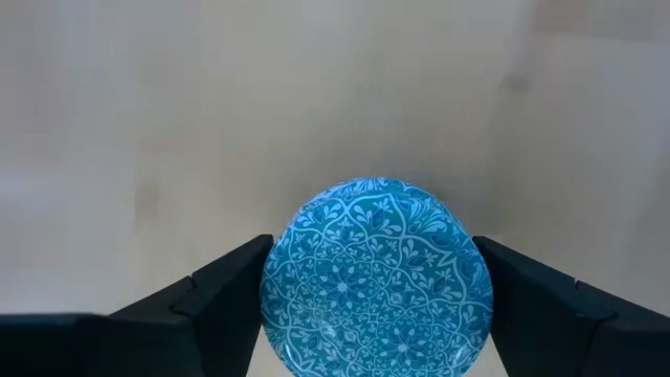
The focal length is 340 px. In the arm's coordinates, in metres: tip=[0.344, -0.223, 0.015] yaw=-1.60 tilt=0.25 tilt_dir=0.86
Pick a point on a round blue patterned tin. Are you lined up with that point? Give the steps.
Round blue patterned tin: pixel (377, 278)
Spot straight below the gripper: (369, 250)
Gap right in the image ≈ 0.005 m
Gap up in the image ≈ 0.002 m
Image right, in the arm's axes = (cos(yaw), sin(yaw)) = (cos(-1.60), sin(-1.60)) = (-0.029, -1.000)
Image up, in the arm's axes = (-sin(yaw), cos(yaw)) = (1.000, -0.029)
Move = gap right × image right + gap up × image up = 0.005 × (-0.029, -1.000) + 0.002 × (1.000, -0.029) = (0.002, -0.005) m
Target = tip + move = (0.344, -0.223) + (0.002, -0.005) = (0.346, -0.228) m
Distance to move = √(0.002² + (-0.005)²) = 0.005 m
Lined up (within 0.02 m)? 0.005 < 0.02, so yes
